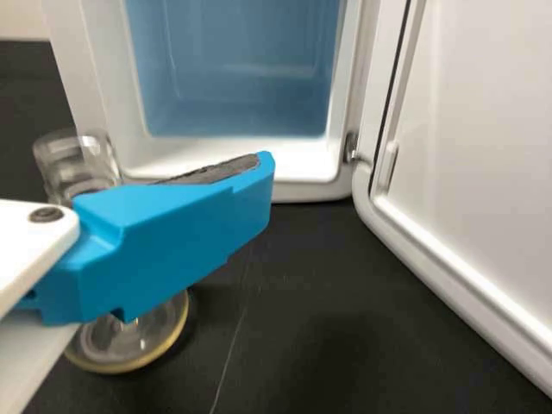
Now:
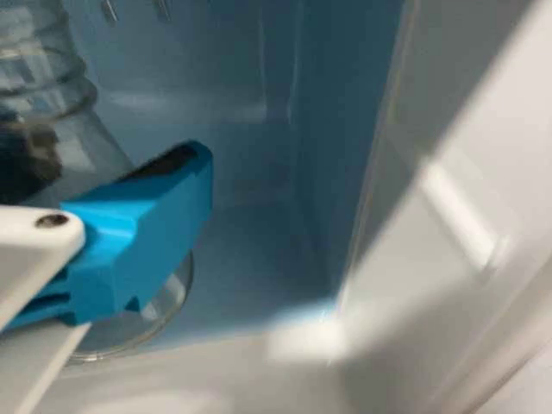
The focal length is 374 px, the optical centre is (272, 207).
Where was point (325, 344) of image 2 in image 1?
[324, 150]
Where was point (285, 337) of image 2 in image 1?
[300, 146]
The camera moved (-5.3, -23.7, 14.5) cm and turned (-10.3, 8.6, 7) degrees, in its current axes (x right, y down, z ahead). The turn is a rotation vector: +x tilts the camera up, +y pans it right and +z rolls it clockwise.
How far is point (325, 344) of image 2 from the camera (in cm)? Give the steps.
Match in image 1: (324, 150)
Lens distortion: small
Corrected for the turn = (324, 150) rotated by (10.3, -8.6, -7) degrees = (257, 77)
Shift in y = 77 - 344 = -267 px
Pixels from centre = 77 - 207 = -130 px
Depth = (focal length × move down - pixels from centre × move ahead) / shift = (374 × (-23.7) - (-130) × 14.5) / (-267) = (-8863.8 - (-1885)) / (-267) = -6978.8 / (-267) = 26.1 cm
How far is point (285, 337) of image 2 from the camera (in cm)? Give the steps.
Match in image 1: (300, 146)
Lens distortion: small
Corrected for the turn = (300, 146) rotated by (10.3, -8.6, -7) degrees = (231, 74)
Shift in y = 74 - 337 = -263 px
Pixels from centre = 74 - 207 = -133 px
Depth = (focal length × move down - pixels from centre × move ahead) / shift = (374 × (-23.7) - (-133) × 14.5) / (-263) = (-8863.8 - (-1928.5)) / (-263) = -6935.3 / (-263) = 26.4 cm
